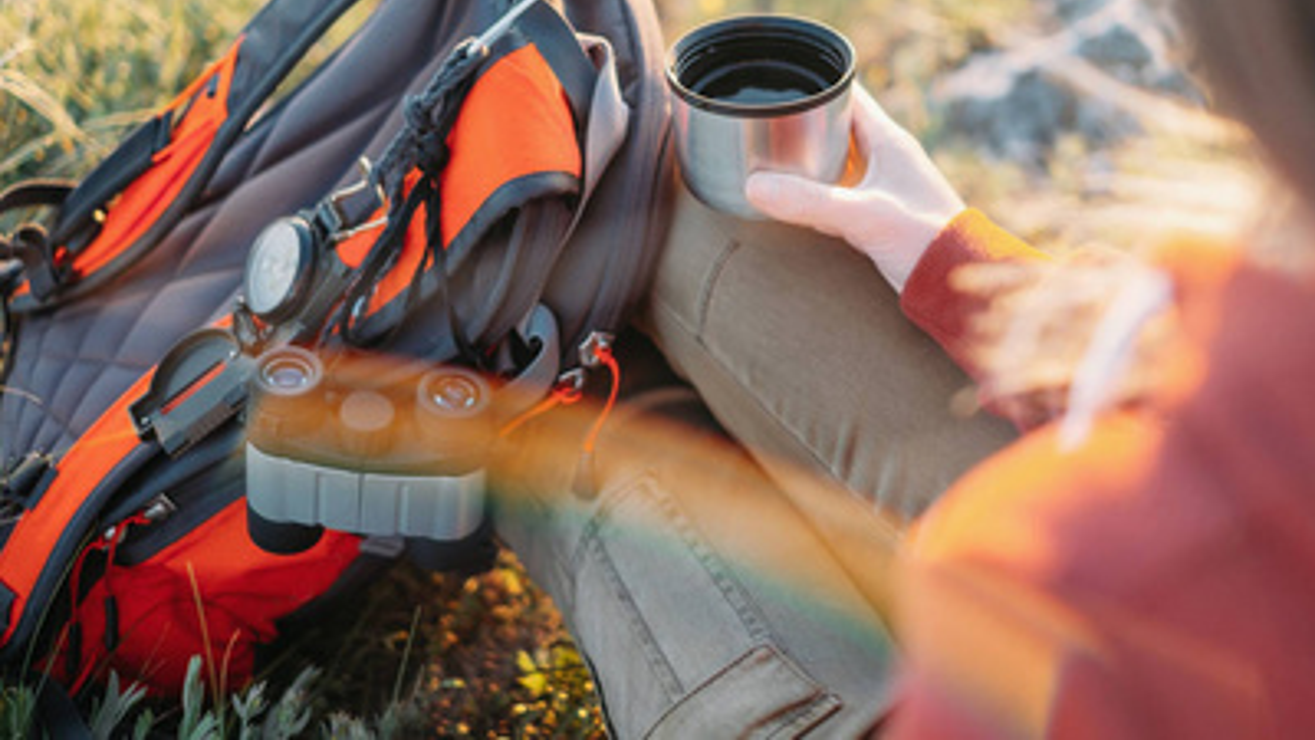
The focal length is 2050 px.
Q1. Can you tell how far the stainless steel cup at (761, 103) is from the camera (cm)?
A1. 96.6

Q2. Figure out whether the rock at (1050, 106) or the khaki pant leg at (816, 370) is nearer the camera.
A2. khaki pant leg

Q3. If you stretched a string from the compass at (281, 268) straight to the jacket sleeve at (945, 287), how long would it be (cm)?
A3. 31.7

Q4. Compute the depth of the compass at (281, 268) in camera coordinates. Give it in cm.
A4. 98.1

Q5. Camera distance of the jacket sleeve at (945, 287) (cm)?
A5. 92.6

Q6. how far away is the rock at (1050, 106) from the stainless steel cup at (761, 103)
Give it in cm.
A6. 58.6

